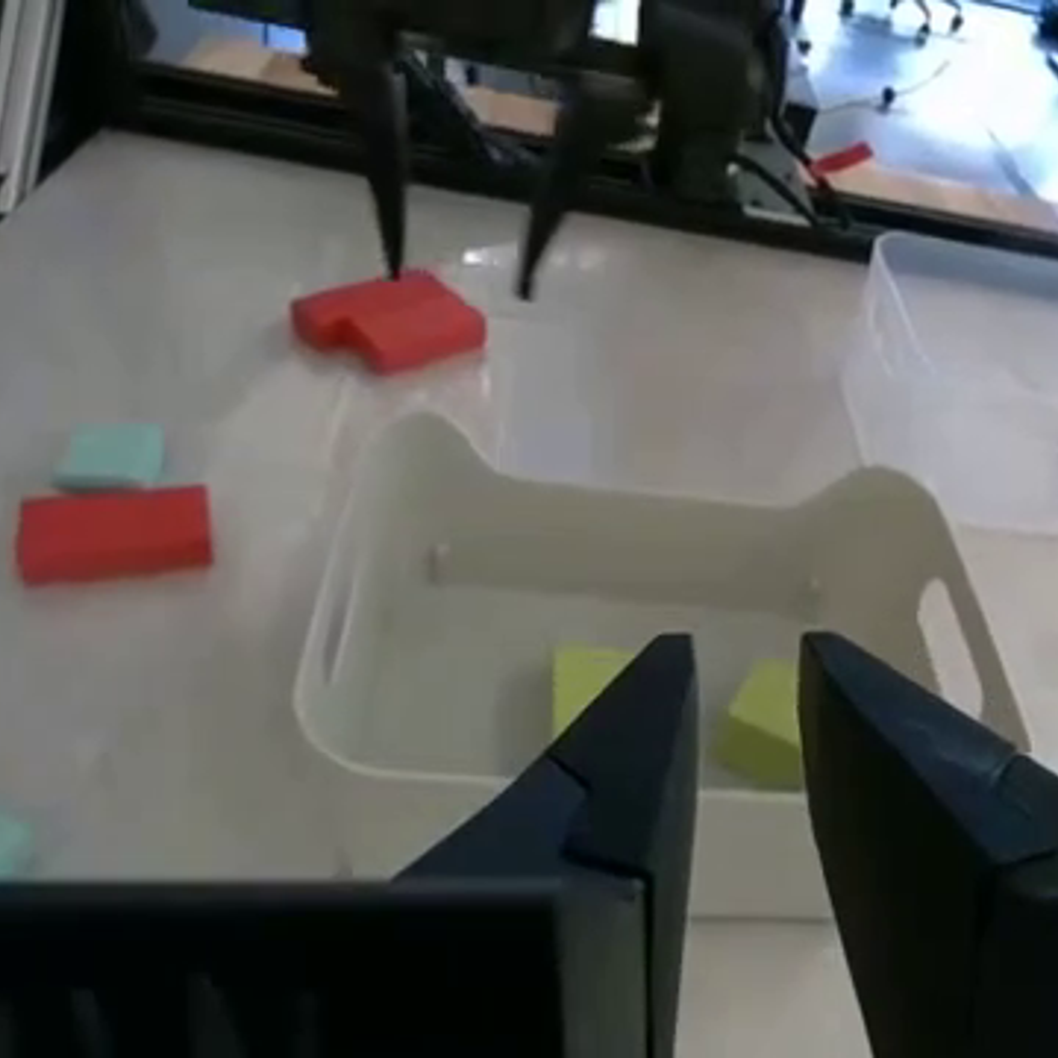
In this wrist-camera shot, is the red block at pixel (104, 533) to the right or the left of the yellow-green block at pixel (756, 745)? left
Horizontally in the photo, is the path from the yellow-green block at pixel (756, 745) to the small teal block at pixel (116, 454) to the right or to the left? left
Would the red block at pixel (104, 533) turn out too wide for fingers spreading to 10 millimeters? (Y/N) Y
